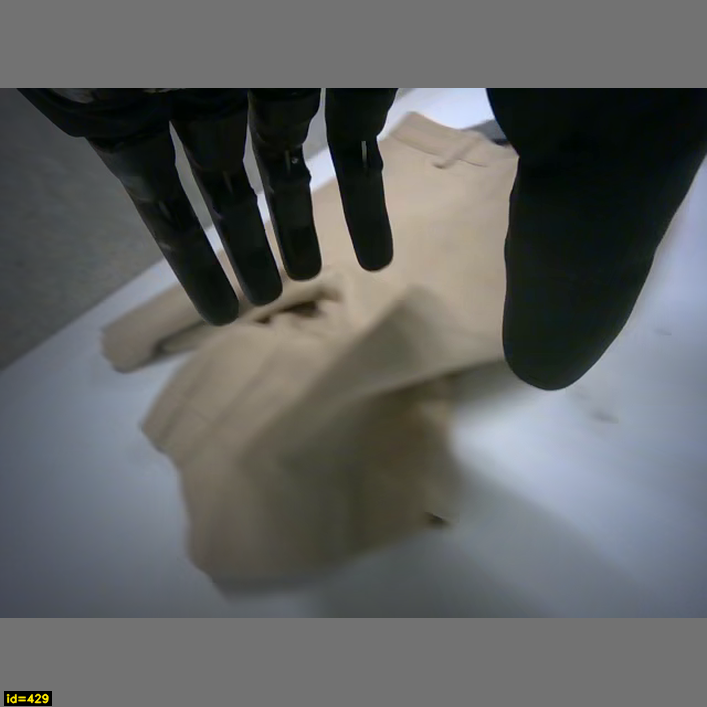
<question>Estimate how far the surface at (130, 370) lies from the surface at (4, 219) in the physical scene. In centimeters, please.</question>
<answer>31.7</answer>
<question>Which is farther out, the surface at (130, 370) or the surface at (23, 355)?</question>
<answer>surface at (23, 355)</answer>
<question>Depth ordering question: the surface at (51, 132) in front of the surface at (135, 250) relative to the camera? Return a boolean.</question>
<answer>True</answer>
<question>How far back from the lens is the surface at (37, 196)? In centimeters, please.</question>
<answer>57.7</answer>
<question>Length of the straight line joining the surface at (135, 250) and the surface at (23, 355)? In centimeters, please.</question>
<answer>21.7</answer>
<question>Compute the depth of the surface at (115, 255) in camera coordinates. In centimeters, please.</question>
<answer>65.2</answer>
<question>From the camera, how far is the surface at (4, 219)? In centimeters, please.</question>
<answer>56.5</answer>
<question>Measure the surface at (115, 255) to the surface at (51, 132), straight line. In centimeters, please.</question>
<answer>17.0</answer>
